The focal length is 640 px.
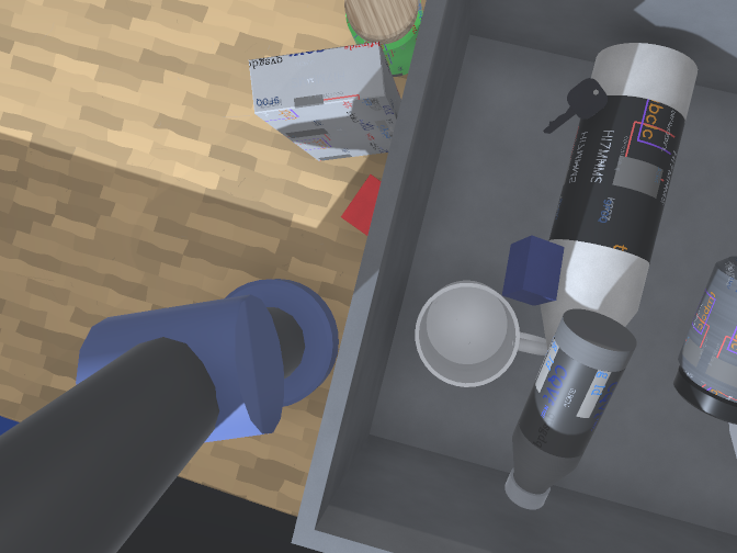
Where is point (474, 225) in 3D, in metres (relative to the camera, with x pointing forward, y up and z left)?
(0.576, 0.046, -0.097)

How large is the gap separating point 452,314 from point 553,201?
137 millimetres

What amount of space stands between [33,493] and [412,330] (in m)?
0.391

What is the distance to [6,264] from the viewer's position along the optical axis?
0.647 meters

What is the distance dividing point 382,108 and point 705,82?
304 mm

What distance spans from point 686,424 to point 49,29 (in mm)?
700

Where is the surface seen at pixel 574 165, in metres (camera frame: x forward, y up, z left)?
(0.470, 0.084, -0.155)

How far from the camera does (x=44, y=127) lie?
0.640 meters

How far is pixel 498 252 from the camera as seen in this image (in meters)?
0.573

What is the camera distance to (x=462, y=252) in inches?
22.74

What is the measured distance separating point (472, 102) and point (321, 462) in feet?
1.160

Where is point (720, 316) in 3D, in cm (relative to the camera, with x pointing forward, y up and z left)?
(39.2, -2.6, -22.4)

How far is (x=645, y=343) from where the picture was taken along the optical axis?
554 mm

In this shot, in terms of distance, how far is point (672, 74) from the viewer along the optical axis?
1.455 feet

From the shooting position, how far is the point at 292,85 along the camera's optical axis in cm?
41.3

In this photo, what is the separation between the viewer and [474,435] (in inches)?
22.76

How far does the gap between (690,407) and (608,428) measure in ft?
0.243

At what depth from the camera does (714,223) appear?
0.544 meters
